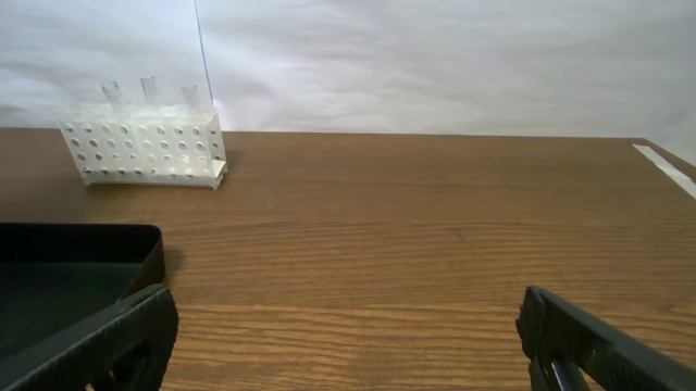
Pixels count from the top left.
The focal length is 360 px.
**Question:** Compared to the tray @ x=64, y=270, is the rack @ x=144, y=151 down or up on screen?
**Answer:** up

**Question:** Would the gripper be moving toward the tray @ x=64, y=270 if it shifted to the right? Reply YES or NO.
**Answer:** NO

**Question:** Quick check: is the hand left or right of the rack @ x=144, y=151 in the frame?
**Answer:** right

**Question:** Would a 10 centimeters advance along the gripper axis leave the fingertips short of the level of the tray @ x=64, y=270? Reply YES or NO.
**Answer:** YES

